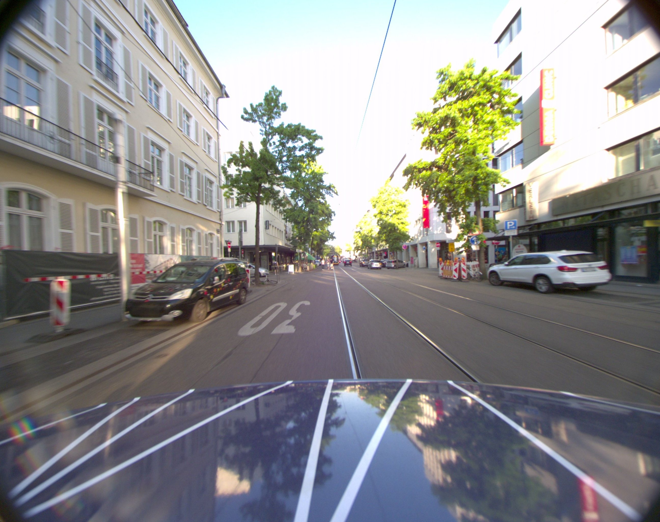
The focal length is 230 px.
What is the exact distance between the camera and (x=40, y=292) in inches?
261

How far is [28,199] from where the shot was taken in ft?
24.2

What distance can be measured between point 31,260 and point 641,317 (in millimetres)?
16504

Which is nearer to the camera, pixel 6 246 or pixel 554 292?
pixel 6 246

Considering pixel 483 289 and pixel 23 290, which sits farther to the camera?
pixel 483 289

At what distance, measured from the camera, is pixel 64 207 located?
7930mm

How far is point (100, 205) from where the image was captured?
9.25 metres

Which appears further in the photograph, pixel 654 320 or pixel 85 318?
pixel 85 318

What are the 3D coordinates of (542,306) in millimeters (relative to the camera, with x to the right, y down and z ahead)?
(6978, 1415, 7654)

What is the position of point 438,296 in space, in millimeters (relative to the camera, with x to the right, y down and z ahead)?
(4614, 1402, 10018)

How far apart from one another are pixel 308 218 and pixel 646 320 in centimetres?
2936

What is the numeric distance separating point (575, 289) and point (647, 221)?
5355mm

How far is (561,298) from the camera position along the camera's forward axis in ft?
29.8

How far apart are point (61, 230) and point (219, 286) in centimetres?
587

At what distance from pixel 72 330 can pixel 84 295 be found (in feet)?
7.97

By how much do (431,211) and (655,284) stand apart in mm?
22470

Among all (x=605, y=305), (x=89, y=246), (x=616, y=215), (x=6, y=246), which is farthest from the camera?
(x=616, y=215)

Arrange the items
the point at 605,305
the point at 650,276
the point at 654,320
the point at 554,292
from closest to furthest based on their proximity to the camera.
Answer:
the point at 654,320
the point at 605,305
the point at 554,292
the point at 650,276

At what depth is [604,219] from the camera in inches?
493

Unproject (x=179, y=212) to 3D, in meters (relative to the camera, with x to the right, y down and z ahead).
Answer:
(-9.15, -3.05, 13.93)

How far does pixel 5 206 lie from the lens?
6.69 metres

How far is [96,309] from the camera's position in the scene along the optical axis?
8641 mm

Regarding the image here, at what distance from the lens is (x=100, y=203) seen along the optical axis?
921cm
